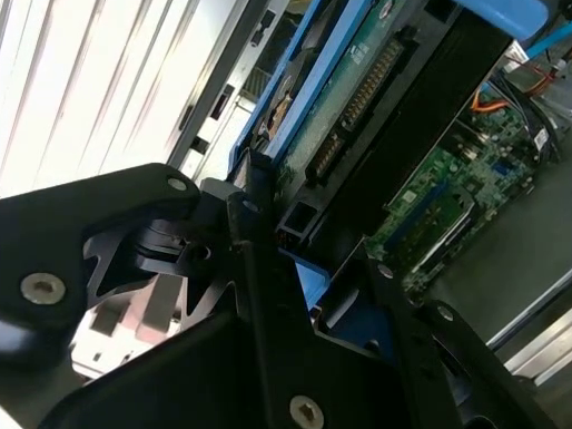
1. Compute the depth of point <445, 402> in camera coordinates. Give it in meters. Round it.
0.08
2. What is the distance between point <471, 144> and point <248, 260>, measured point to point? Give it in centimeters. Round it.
43
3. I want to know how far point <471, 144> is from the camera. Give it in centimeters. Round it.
47
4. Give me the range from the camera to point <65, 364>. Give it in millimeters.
70
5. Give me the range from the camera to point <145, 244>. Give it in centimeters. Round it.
11
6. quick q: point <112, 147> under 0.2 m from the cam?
Nope
